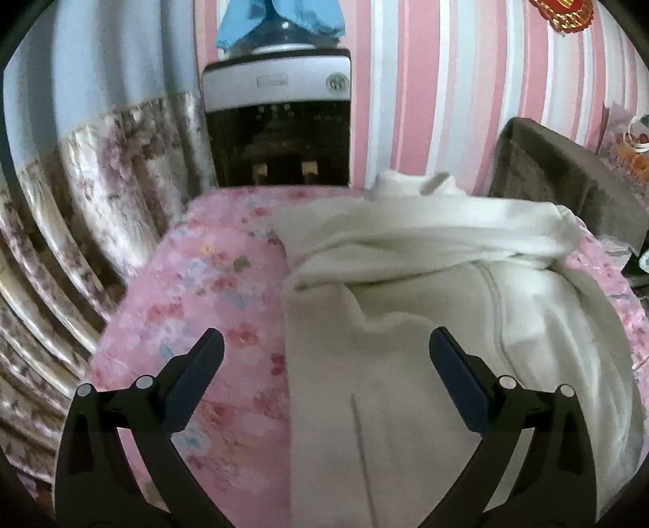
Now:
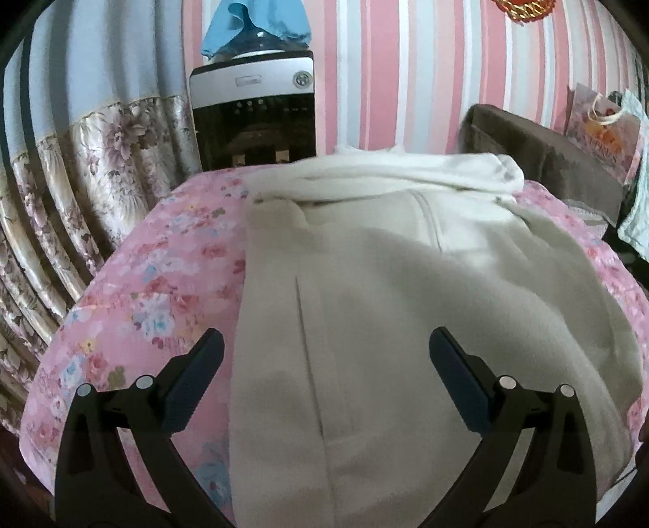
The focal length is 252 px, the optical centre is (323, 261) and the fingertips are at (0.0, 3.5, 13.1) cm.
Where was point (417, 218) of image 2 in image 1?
[484, 304]
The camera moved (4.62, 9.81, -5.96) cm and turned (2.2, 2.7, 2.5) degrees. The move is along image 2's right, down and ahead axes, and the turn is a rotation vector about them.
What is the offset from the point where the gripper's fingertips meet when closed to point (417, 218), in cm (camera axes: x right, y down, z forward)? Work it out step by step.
Match in image 1: (484, 304)
Lens distortion: too large to triangulate
Estimated depth ≈ 28.4 cm
Right of the camera ≈ 11.2 cm
Down from the camera ≈ -5.1 cm
From the fingertips = (right, down, depth) − fingertips = (11.2, -5.1, 28.4) − (0.0, 3.5, 13.1) = (11.2, -8.6, 15.3) cm
Between the fingers? no
